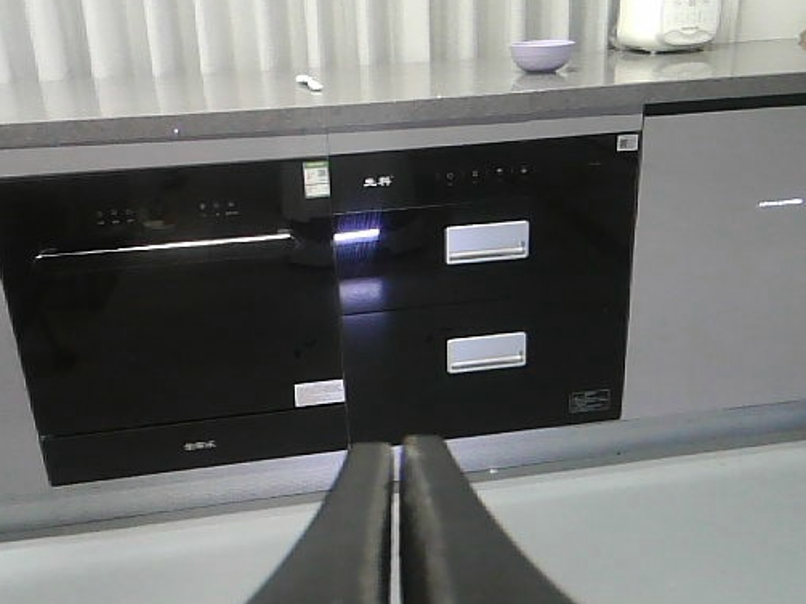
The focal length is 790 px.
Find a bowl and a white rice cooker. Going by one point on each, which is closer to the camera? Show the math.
Bowl: pixel (544, 53), depth: about 157.4 cm
White rice cooker: pixel (670, 10), depth: about 180.6 cm
Comparison: 157.4 < 180.6
Closer: bowl
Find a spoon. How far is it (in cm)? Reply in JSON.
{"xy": [310, 84], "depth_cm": 159.3}
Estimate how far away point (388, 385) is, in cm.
159.4
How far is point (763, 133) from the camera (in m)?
1.503
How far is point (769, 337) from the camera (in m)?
1.685
